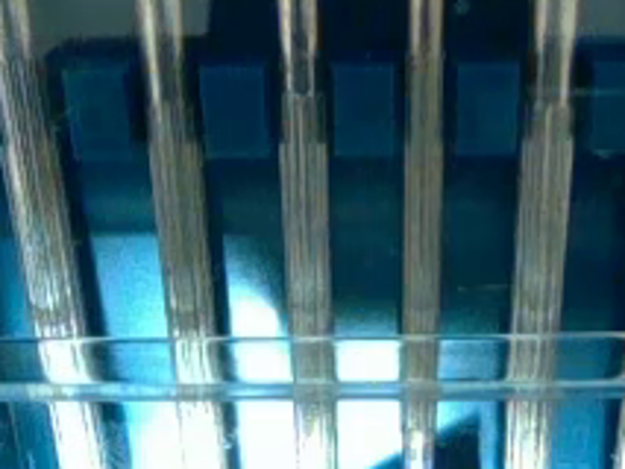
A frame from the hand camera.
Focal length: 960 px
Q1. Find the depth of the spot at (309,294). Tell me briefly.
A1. Depth: 82 millimeters.

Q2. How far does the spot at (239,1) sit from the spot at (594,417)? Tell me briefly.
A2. I'd say 48 millimeters.

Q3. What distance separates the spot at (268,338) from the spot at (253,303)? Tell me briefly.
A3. I get 3 millimeters.

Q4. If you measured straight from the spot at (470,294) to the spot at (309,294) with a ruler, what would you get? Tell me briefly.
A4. Roughly 14 millimeters.

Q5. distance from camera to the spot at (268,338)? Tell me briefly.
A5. Depth: 84 millimeters.

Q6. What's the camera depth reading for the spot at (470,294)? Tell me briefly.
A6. About 82 millimeters from the camera.

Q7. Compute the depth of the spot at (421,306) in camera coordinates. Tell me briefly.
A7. Roughly 82 millimeters.

